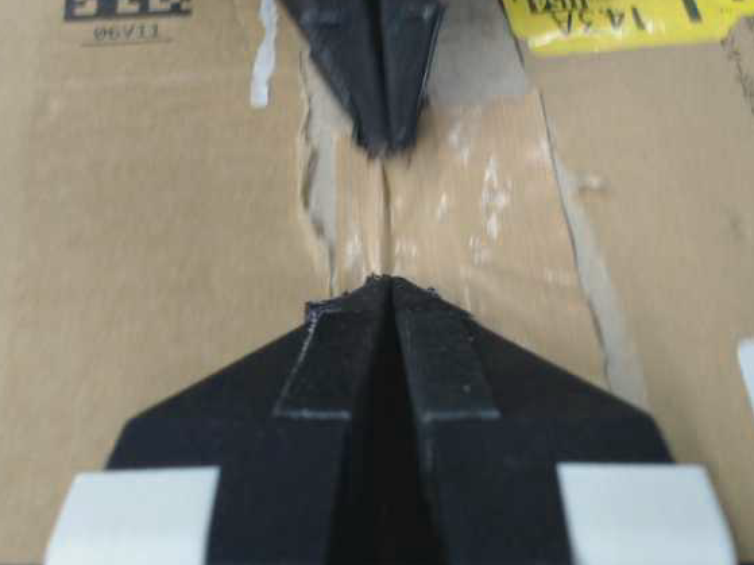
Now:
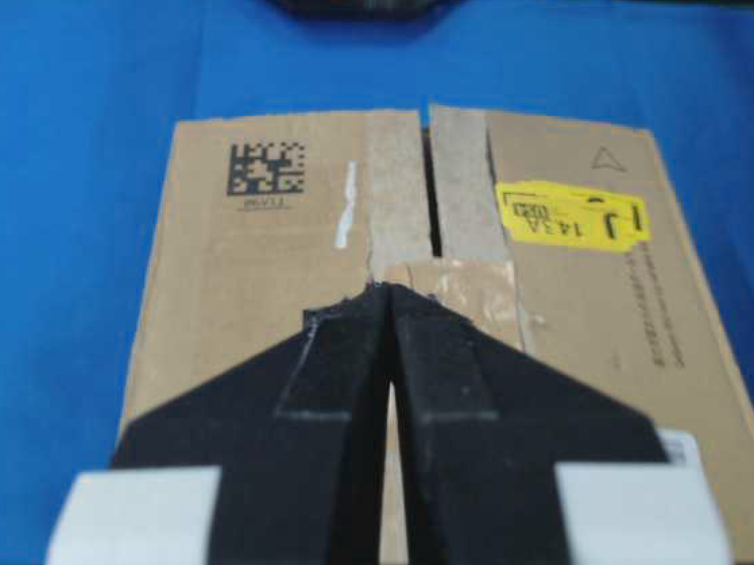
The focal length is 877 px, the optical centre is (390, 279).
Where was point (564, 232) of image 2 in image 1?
[616, 26]
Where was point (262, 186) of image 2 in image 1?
[122, 5]
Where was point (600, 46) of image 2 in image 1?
out of view
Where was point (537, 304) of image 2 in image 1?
[587, 158]
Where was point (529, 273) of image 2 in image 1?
[569, 103]
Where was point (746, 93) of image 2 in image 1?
out of view
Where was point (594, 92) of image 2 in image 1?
out of view
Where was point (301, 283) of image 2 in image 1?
[196, 169]
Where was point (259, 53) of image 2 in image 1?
out of view
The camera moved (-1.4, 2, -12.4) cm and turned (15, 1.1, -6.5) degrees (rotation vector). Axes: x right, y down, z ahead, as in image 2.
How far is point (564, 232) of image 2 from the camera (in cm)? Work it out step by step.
Same point in image 1: (616, 26)
Lens distortion: small
Without the rotation = (616, 26) rotated by (-15, -1.1, 6.5) degrees = (604, 287)
Parallax in y = 287 - 232 = 55 px
Pixels from centre = 287 - 279 = 8 px
Depth = (focal length * move down - pixels from centre * move ahead) / parallax = (877 * 2 - 8 * (-12.4)) / 55 = (1754 - (-99.2)) / 55 = 1853.2 / 55 = 33.7 cm
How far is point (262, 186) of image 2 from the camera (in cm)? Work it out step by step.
Same point in image 1: (122, 5)
Lens distortion: small
Without the rotation = (122, 5) rotated by (-15, -1.1, 6.5) degrees = (136, 214)
Parallax in x = 136 - 262 = -126 px
Pixels from centre = 136 - 390 = -254 px
Depth = (focal length * move right - pixels from centre * move ahead) / parallax = (877 * (-1.4) - (-254) * (-12.4)) / (-126) = (-1227.8 - 3149.6) / (-126) = -4377.4 / (-126) = 34.7 cm
